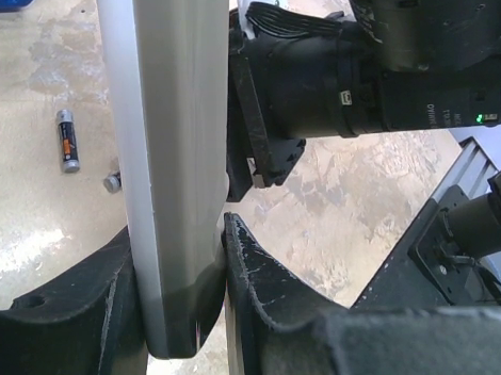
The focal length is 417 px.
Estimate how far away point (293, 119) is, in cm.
21.8
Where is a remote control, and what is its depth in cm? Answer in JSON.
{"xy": [175, 105], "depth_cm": 7.3}
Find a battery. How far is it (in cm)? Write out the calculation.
Position in the image: (68, 140)
Edges: (64, 109), (71, 173)
Size in pixels = √((71 − 64)² + (173 − 109)²) = 64 px
Physical size ≈ 4.4 cm
Distance = focal length × physical size / size in pixels = 417 × 4.4 / 64 = 28.7 cm
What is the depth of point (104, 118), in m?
0.300
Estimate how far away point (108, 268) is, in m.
0.090
